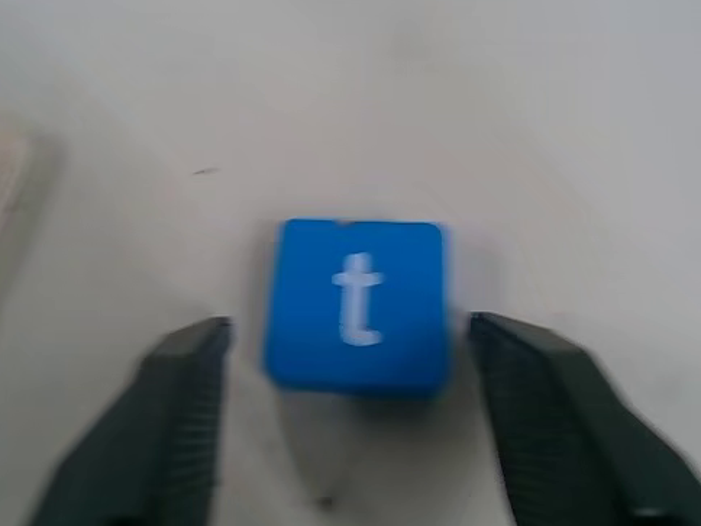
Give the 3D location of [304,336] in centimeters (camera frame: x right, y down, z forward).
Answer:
(-0.9, 1.5, 11.5)

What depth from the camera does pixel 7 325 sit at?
5.23 inches

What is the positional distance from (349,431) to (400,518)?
20mm

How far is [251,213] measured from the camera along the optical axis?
0.145m

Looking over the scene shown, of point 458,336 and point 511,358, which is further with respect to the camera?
point 458,336

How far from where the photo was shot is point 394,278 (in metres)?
0.119

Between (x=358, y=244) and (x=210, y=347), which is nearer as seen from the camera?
(x=210, y=347)

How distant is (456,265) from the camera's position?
0.447ft

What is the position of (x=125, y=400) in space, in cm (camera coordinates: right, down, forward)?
(-2.9, 1.8, 7.1)

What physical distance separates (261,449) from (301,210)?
59 mm

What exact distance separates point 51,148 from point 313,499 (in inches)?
4.65

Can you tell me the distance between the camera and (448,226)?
0.141 meters

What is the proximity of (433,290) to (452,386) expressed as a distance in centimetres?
2.2

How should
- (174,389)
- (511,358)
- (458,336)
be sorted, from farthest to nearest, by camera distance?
(458,336) → (511,358) → (174,389)

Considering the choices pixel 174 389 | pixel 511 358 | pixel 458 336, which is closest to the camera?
pixel 174 389

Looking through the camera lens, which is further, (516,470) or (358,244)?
(358,244)

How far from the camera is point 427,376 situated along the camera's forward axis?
0.109 m

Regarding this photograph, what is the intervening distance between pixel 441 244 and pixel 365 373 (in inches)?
1.26

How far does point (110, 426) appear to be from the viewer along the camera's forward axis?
6.7 centimetres

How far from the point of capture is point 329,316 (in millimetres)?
117

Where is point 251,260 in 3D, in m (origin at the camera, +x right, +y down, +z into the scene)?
(-0.024, -0.001, 0.139)

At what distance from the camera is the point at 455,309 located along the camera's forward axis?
0.131 m

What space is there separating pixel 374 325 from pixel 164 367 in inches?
1.95
